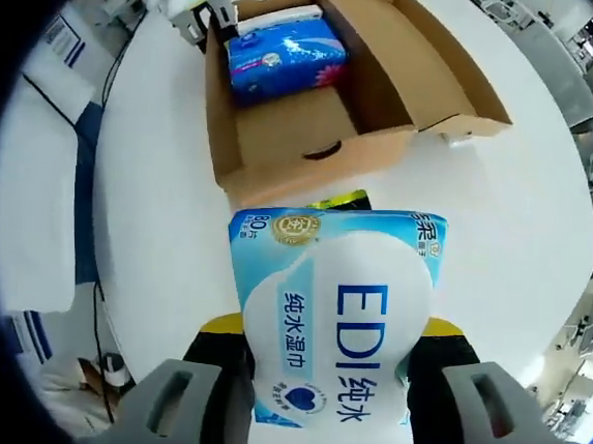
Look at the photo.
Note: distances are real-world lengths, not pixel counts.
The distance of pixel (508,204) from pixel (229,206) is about 387 millimetres.
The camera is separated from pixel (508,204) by 206 millimetres.
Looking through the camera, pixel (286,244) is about 74 millimetres away.
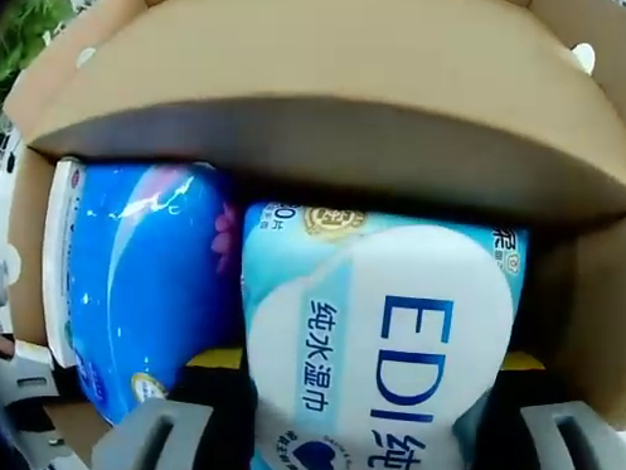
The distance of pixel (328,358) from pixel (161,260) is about 60 millimetres.
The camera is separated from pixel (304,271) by 74 millimetres.
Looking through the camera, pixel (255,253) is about 81 millimetres away.
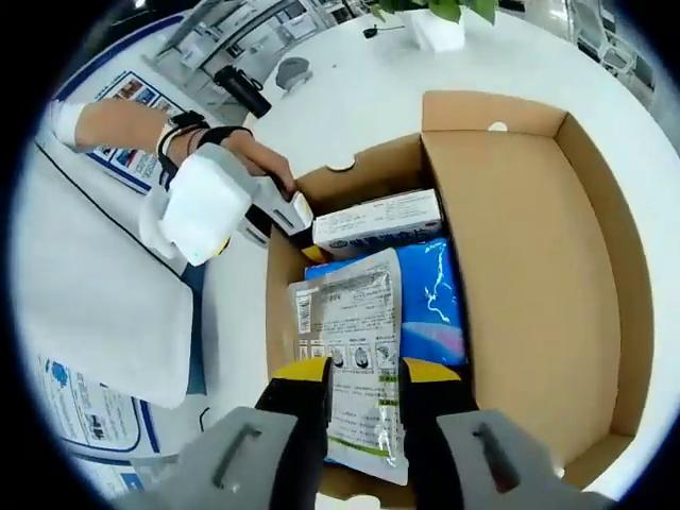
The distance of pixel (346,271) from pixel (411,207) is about 74 millimetres.
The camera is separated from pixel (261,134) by 489 millimetres.
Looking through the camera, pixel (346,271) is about 185 millimetres away.
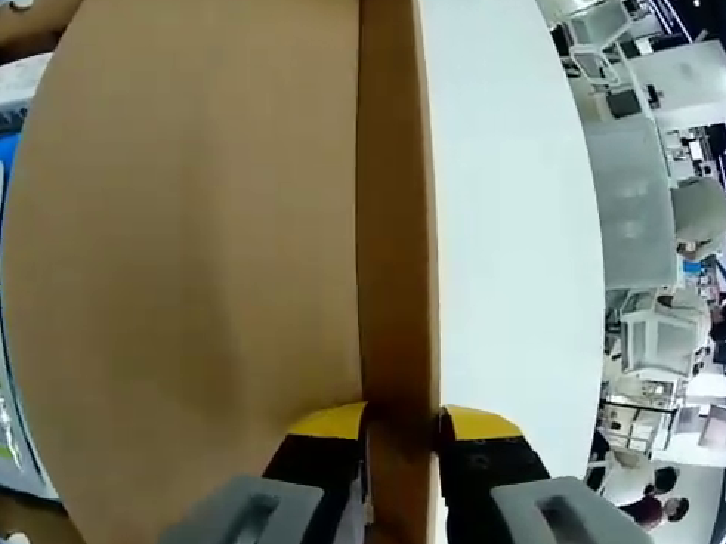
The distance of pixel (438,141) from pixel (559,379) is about 366 millimetres.
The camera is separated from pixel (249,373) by 113 millimetres.
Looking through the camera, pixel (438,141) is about 249 millimetres away.
